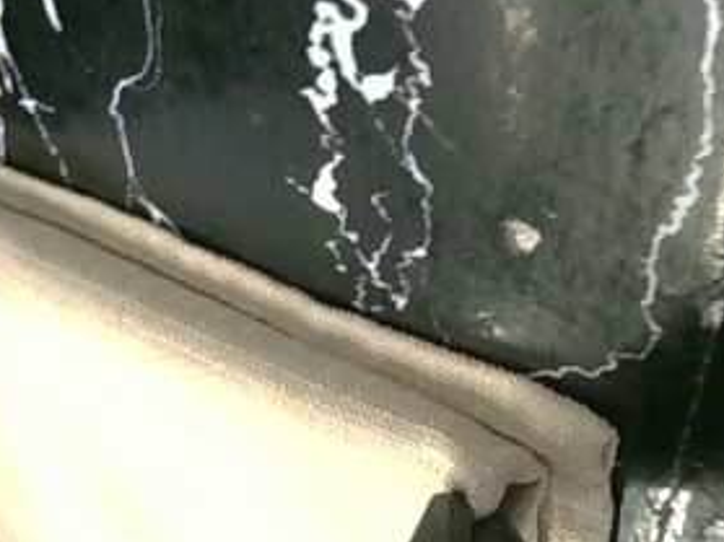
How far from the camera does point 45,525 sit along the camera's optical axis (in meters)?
0.313

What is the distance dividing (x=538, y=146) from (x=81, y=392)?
13.7cm

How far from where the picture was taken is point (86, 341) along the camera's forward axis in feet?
0.669

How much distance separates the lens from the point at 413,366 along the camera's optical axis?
0.154 meters

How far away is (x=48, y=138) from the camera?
0.212 meters

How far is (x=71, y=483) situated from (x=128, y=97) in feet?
0.424

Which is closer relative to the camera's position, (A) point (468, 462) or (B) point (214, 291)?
(A) point (468, 462)

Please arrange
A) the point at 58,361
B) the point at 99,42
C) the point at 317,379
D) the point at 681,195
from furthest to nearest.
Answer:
the point at 58,361, the point at 99,42, the point at 317,379, the point at 681,195

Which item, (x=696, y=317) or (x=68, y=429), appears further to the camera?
(x=68, y=429)

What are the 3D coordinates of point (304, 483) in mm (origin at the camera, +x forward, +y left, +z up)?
(177, 10, -37)

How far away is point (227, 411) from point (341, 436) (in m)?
0.031

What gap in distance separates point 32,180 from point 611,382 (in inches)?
5.53

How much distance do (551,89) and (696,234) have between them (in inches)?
0.93

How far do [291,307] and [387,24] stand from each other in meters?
0.056

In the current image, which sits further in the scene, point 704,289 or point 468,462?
point 468,462

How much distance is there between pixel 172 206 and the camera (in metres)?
0.190

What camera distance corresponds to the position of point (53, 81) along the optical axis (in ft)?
0.658

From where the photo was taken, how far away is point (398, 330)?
159 mm

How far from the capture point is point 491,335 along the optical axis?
0.144 m

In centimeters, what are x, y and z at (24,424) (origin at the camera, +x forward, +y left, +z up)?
(27.0, 8.6, -4.0)

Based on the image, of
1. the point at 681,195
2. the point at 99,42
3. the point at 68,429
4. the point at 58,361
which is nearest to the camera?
the point at 681,195

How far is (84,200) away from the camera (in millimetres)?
211

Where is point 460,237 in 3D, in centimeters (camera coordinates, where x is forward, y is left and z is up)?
(14.0, -1.4, 0.4)
